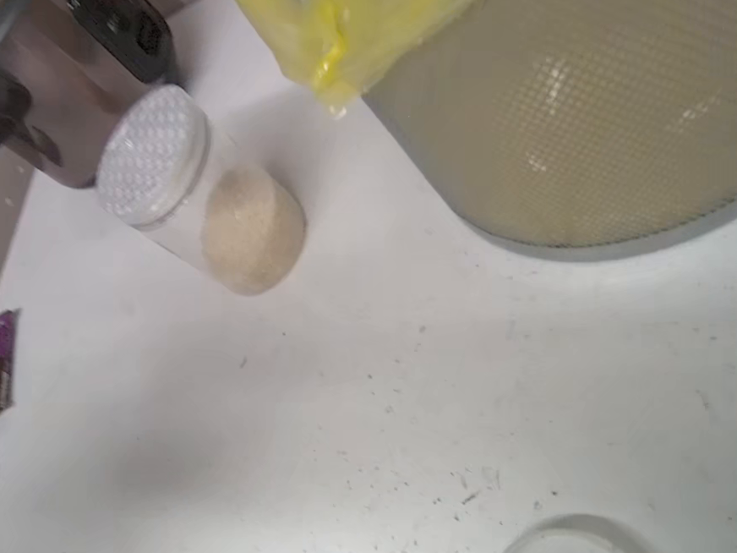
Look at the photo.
Question: If you covered the half of the photo that does show the jar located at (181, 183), which half would stay visible, right or left?
Answer: right

Question: Hit the jar from its left side, as seen in the image: would it move toward the picture's middle?
Answer: yes

